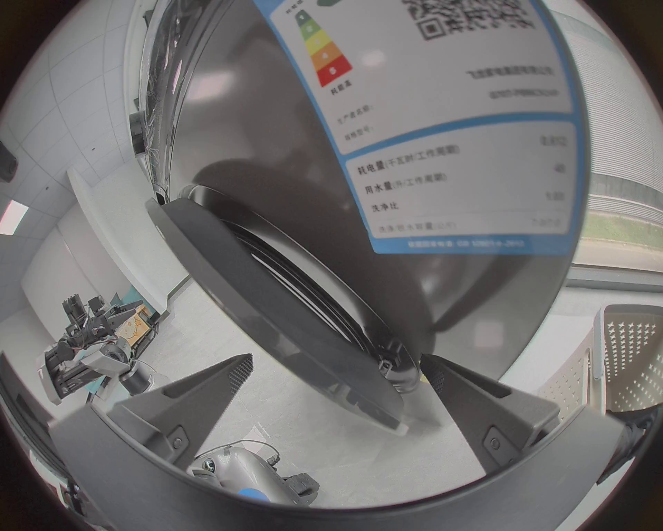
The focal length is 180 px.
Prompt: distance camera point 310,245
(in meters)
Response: 0.092 m.

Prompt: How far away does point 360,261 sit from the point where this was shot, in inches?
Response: Close to 3.1 in.

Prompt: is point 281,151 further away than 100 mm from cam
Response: no

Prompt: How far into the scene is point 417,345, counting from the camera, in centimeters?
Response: Approximately 10.4 cm.

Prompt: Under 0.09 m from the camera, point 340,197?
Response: yes

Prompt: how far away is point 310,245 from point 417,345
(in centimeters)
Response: I'd say 9.1 cm.

